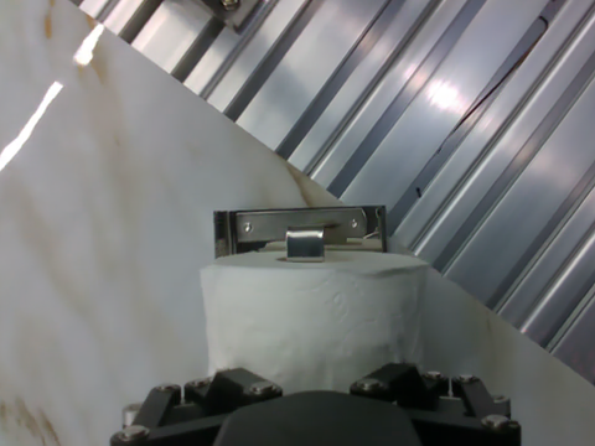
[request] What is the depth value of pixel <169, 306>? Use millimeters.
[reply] 349
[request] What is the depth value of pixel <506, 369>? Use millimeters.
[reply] 336
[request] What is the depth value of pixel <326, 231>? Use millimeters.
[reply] 331
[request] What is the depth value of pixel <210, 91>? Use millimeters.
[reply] 346
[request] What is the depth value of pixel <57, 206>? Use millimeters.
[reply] 352
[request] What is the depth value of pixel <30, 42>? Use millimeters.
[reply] 350
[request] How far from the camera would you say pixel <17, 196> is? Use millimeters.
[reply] 353
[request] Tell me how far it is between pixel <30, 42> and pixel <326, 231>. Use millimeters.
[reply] 213
